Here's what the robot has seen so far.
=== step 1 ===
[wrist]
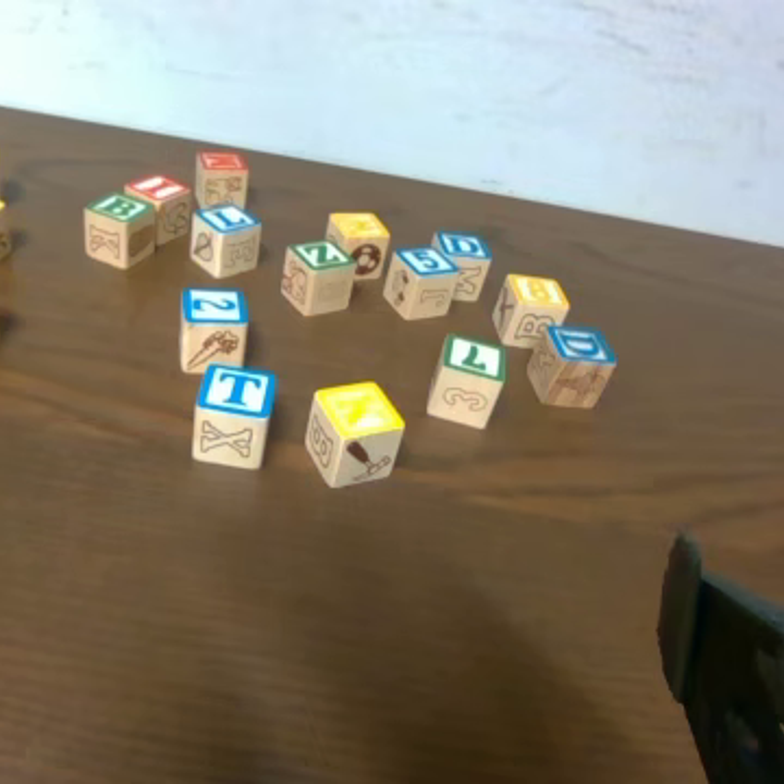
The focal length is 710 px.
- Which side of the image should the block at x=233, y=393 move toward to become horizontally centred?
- right
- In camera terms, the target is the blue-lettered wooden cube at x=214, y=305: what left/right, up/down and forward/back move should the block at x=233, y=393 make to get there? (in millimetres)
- left by 13 millimetres, up by 41 millimetres, forward by 45 millimetres
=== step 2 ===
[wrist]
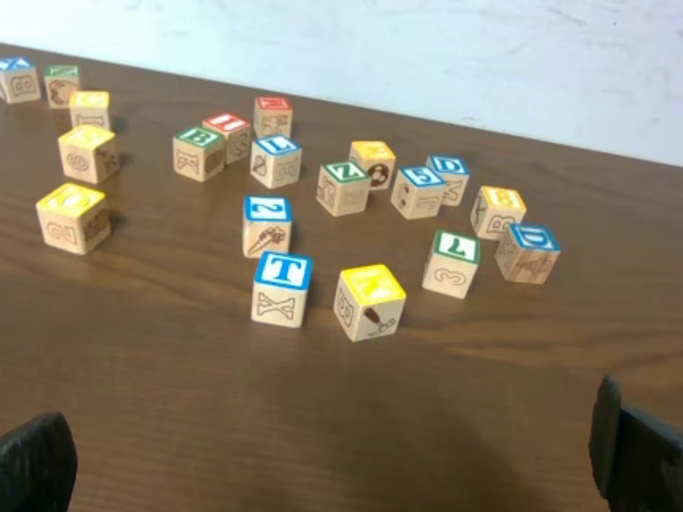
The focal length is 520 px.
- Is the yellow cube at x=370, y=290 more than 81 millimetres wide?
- no
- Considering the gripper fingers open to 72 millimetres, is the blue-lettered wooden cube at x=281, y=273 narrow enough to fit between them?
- yes
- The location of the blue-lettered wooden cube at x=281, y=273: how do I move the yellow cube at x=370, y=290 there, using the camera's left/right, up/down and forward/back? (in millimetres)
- left by 49 millimetres, up by 10 millimetres, forward by 0 millimetres
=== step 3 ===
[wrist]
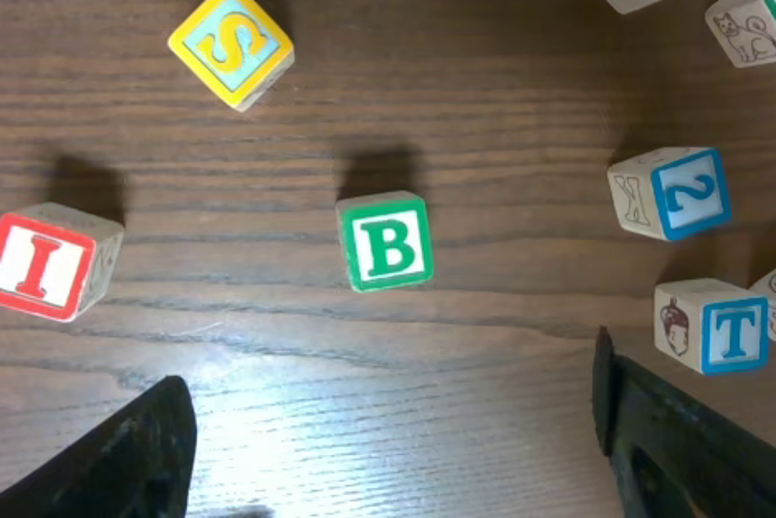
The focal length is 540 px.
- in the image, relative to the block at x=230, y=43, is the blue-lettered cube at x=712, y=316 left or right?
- right
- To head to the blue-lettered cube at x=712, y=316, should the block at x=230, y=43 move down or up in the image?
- down
